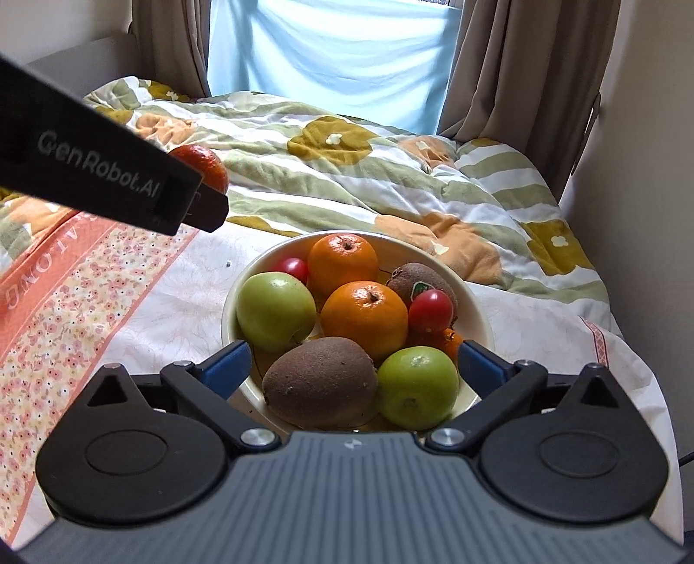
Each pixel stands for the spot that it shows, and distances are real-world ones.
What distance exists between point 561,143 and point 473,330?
1245mm

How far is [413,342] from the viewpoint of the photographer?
21.2 centimetres

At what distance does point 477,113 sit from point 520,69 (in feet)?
0.80

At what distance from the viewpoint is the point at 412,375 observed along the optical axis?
17.5 cm

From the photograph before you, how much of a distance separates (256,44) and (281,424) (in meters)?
1.59

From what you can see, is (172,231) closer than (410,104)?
Yes

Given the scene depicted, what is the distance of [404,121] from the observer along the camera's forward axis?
133.6 centimetres

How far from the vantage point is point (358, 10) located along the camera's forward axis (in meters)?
1.06

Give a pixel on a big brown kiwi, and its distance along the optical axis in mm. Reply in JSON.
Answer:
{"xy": [321, 382], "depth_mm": 162}

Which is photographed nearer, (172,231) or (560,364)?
(172,231)

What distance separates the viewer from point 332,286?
24.8 centimetres

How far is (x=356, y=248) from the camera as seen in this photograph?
255 mm

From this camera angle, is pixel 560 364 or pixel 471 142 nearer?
pixel 560 364

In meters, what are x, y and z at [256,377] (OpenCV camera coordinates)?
(-0.061, 0.071, 0.194)

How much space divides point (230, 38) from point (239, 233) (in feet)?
4.74

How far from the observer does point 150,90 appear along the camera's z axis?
3.376 feet

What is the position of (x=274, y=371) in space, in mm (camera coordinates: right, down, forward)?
(-41, 57, 165)

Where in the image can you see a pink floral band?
(73, 294)

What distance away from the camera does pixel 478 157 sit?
99.8 centimetres
